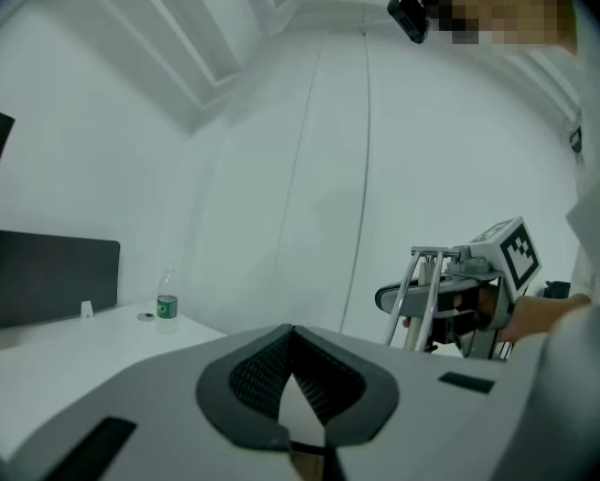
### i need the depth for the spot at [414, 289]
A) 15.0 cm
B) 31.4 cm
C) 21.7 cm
A)

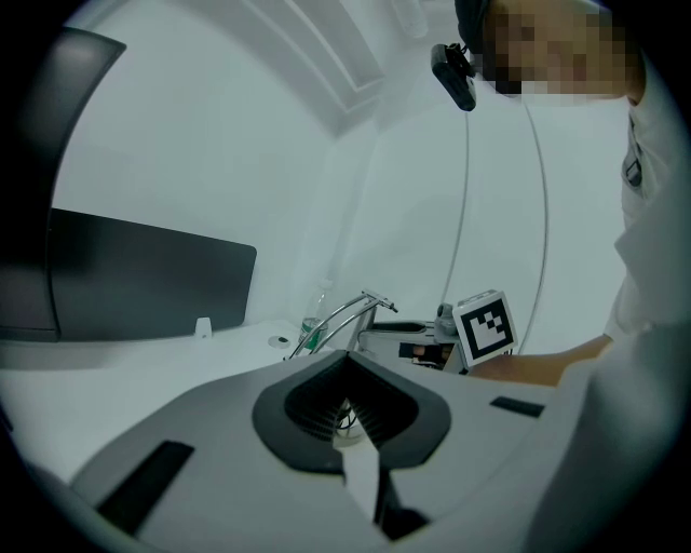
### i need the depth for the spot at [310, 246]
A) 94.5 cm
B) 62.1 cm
B)

